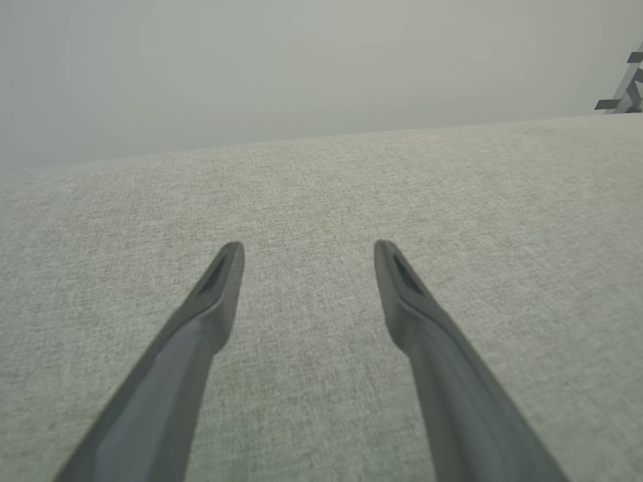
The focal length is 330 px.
### camera distance: the spot at pixel <79, 332> less than the spot at pixel <19, 423>? (Y/N)
N.

### Using depth, how far is the spot at pixel <41, 161> from the spot at pixel <79, 332> (cm)? Roughly is fine. Tell me briefly.
It comes to 49 cm.

### Which of the spot at pixel <309, 68> or the spot at pixel <175, 446> is the shorter distance from the camera? Tell me briefly.
Pretty sure it's the spot at pixel <175, 446>.

### So how far away from us is the spot at pixel <41, 161> in this picture (cm)? Roughly is fine. Tell me briefly.
Approximately 44 cm.

### What distance separates the spot at pixel <434, 349> from the camera (cm)? Roughly is fine. Tell me briefly.
Looks like 7 cm.

